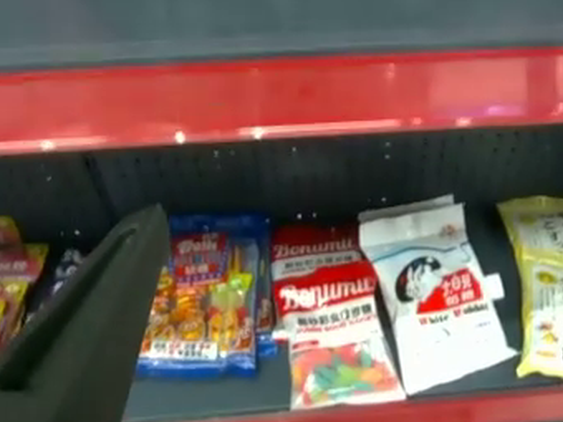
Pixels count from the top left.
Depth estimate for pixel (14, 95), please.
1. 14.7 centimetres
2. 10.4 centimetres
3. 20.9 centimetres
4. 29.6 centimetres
4
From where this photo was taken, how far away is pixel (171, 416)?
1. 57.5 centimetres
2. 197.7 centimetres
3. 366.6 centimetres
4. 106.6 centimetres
1
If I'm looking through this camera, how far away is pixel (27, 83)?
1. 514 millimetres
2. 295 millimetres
2
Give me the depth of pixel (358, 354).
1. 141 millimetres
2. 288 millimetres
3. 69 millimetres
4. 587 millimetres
4
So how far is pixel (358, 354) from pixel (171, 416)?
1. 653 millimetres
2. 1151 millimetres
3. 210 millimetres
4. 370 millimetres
3
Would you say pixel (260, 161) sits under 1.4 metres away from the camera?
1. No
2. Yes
2
